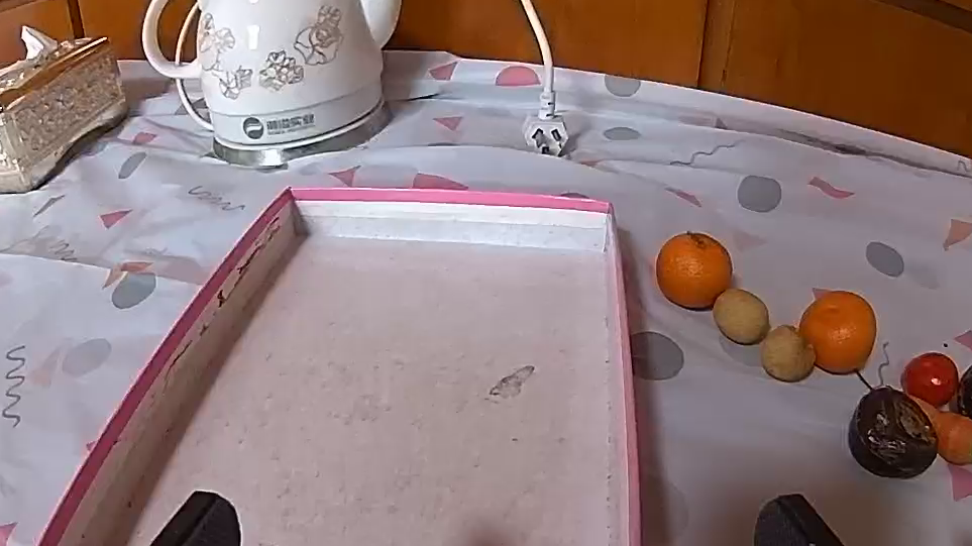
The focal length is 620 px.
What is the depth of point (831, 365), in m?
0.27
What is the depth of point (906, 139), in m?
0.46
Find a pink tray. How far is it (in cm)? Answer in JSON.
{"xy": [397, 376], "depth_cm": 26.1}
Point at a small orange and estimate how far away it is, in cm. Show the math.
Position in the image: (693, 262)
Opposite edges: (688, 307), (699, 233)
Apparent size = sqrt((699 - 688)**2 + (307 - 233)**2) = 75 px
Real size ~ 3.7 cm
Depth = focal length * real size / apparent size = 620 * 3.7 / 75 = 30.6 cm
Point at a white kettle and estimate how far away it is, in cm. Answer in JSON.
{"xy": [290, 30], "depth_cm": 38.8}
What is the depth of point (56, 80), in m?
0.44
